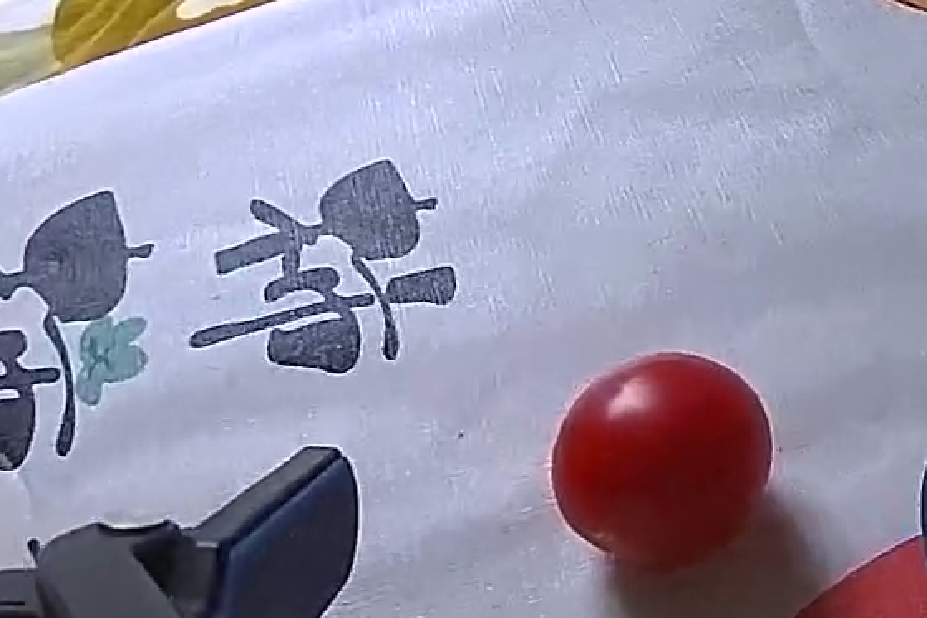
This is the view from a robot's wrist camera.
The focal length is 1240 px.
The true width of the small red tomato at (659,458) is 3 cm.
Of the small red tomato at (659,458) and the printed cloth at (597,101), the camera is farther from the printed cloth.
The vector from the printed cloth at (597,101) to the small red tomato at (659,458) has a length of 10 cm.
